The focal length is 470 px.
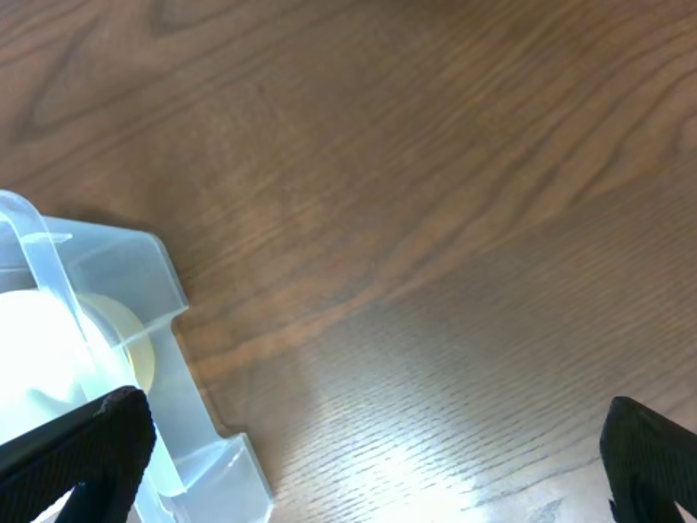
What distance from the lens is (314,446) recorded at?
0.35 meters

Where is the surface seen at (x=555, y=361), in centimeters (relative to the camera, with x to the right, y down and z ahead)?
(14.3, 6.9, 31.9)

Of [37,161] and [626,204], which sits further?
[37,161]

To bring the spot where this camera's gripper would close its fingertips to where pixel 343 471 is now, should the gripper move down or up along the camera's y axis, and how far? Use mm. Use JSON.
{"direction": "down", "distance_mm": 122}

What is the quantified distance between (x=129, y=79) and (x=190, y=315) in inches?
7.16

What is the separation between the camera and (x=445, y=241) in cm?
32.5

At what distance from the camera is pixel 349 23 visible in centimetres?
32.6

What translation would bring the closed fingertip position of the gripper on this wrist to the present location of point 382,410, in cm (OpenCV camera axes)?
(2.1, 7.4, 24.7)

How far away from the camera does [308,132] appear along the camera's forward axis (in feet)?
1.10

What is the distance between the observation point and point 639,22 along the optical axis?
29.5 centimetres

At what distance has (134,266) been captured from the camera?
362 millimetres

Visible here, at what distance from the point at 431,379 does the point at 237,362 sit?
14.5 cm

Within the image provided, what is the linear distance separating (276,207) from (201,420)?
0.563 ft

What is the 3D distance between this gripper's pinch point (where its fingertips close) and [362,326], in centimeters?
24.5

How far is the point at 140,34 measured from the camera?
0.35 metres

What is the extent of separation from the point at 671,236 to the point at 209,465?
340 millimetres

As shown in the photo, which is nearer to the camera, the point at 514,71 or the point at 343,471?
the point at 514,71

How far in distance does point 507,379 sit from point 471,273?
7.9 cm

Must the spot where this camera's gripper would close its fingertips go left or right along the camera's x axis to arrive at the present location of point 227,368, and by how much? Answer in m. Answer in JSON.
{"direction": "left", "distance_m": 0.095}

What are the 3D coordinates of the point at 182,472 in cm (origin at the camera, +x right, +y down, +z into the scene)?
(-10.3, 13.2, 29.9)

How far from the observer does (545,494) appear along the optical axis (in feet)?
1.07

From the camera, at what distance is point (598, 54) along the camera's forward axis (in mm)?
300

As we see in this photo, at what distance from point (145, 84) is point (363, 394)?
279mm

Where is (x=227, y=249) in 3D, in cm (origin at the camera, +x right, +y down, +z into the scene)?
(-8.9, -0.9, 35.2)

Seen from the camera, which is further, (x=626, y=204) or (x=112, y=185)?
(x=112, y=185)
